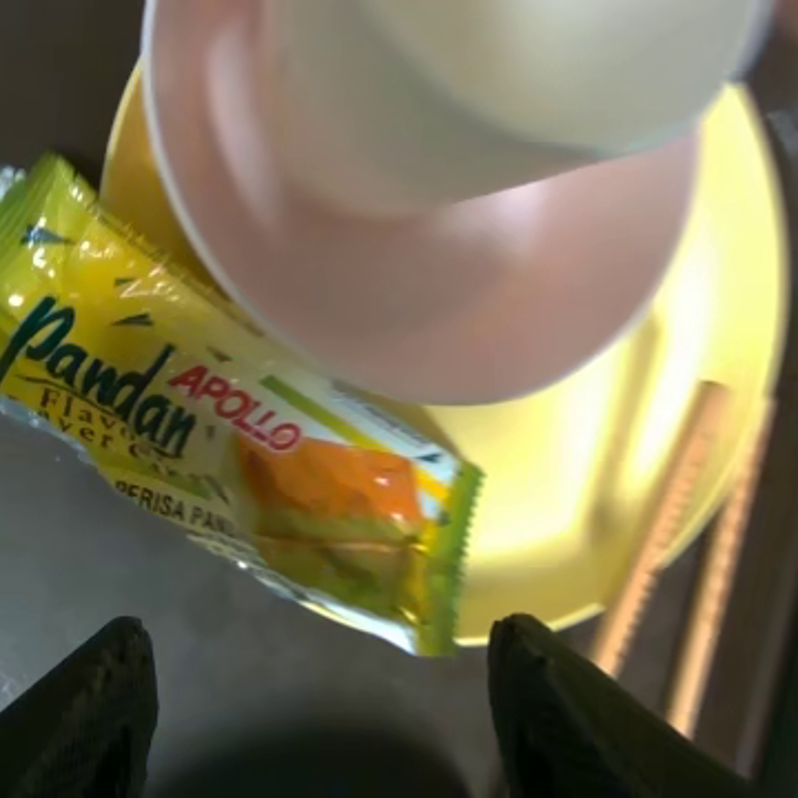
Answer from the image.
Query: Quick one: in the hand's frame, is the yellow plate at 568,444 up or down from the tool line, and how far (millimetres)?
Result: down 27 mm
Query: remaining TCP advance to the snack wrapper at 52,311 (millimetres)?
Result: 53 mm
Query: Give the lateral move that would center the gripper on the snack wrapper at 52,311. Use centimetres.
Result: left 4.7 cm
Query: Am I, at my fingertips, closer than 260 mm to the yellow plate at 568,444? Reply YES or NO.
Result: YES
